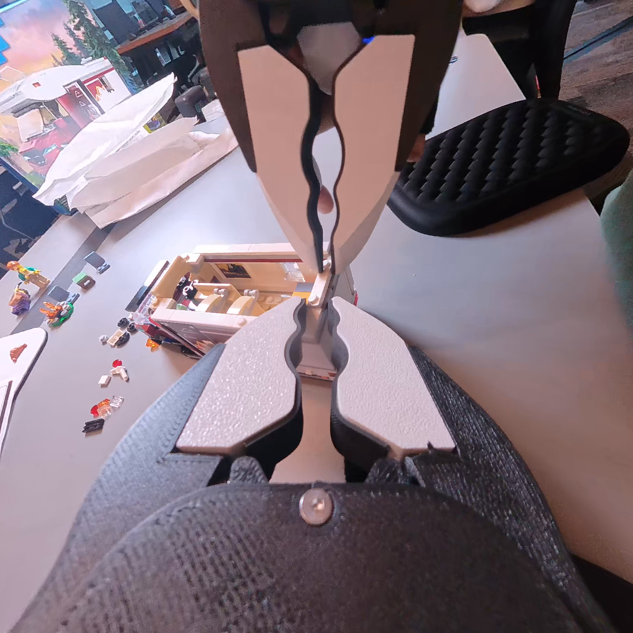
Input: What distance is the spot at pixel (372, 353) from the camera at (cm)?
Output: 9
Input: What distance is the spot at pixel (439, 186) from the camera at (cm)?
Output: 24
Input: What distance is the spot at pixel (28, 49) from the camera at (cm)?
Output: 41
Input: What distance is the spot at pixel (384, 140) from the camera at (cm)?
Output: 11
Input: What distance is the spot at pixel (33, 288) from the camera at (cm)?
Output: 39
Input: What distance is the spot at pixel (583, 560) from the camera at (cm)?
Output: 11
Input: What's the depth of the spot at pixel (423, 267) in this frame (cm)?
Output: 22
